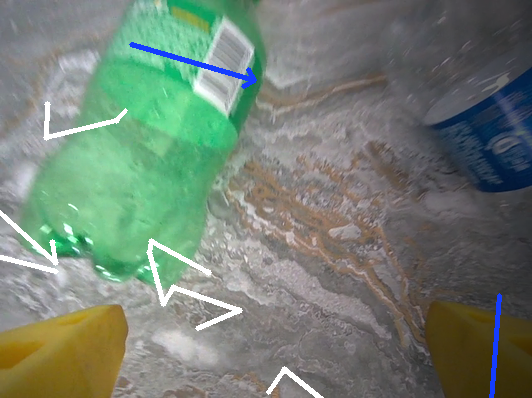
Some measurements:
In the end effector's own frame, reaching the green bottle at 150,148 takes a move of 4.2 cm to the left, 4.0 cm up and 3.6 cm forward.
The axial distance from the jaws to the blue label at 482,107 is 5.9 cm.
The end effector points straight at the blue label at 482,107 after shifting 7.9 cm to the right and 5.0 cm up.
